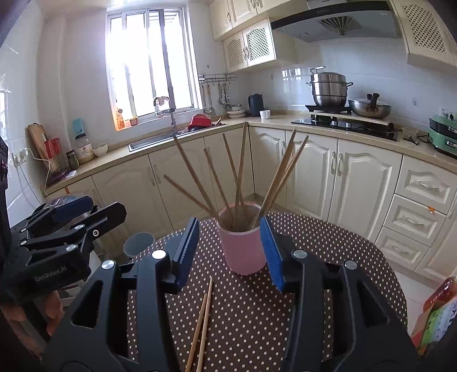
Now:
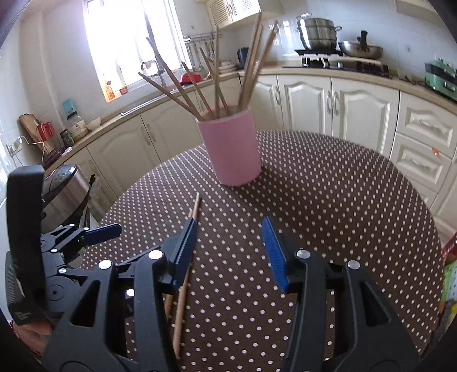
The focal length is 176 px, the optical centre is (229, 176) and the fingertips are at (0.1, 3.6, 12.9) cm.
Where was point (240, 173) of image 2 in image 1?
[249, 264]
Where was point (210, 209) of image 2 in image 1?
[222, 295]
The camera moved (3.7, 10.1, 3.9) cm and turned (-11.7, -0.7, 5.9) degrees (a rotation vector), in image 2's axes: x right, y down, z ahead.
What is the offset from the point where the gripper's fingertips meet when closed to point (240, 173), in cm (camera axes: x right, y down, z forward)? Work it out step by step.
In image 1: (249, 264)
Lens distortion: too large to triangulate
Depth ≈ 26.3 cm
Right of the camera = (x - centre x) · depth / focal length = (240 - 229) · 26.3 / 176 = 1.6 cm
Down from the camera = (y - centre y) · depth / focal length = (173 - 176) · 26.3 / 176 = -0.4 cm
Offset = (right, down, depth) - fingertips = (1.6, -0.4, 26.3) - (0.1, 3.6, 12.9) = (1.5, -4.0, 13.4) cm
Between the fingers? no
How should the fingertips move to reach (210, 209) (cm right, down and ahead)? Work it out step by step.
In image 1: (222, 295)
Lens distortion: too large to triangulate
Depth ≈ 25.1 cm
Right of the camera = (x - centre x) · depth / focal length = (210 - 229) · 25.1 / 176 = -2.7 cm
Down from the camera = (y - centre y) · depth / focal length = (209 - 176) · 25.1 / 176 = 4.7 cm
Offset = (right, down, depth) - fingertips = (-2.7, 4.7, 25.1) - (0.1, 3.6, 12.9) = (-2.8, 1.1, 12.2) cm
Between the fingers? no
